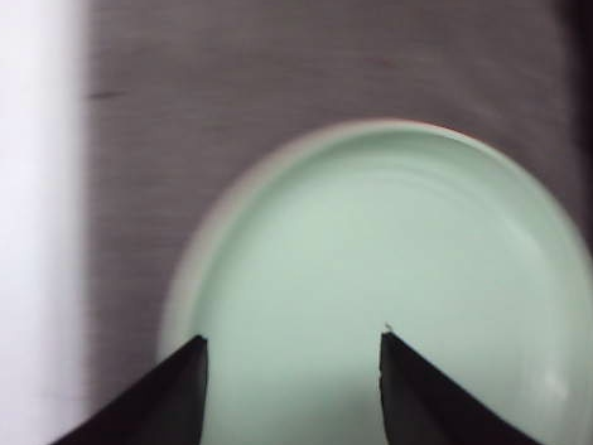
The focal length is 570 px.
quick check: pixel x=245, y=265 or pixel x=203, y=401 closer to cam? pixel x=203, y=401
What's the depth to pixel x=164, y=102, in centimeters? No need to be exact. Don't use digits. twenty-six centimetres
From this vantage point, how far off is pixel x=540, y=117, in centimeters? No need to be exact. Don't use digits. thirty-two centimetres
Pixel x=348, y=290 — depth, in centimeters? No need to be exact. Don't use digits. twenty-six centimetres
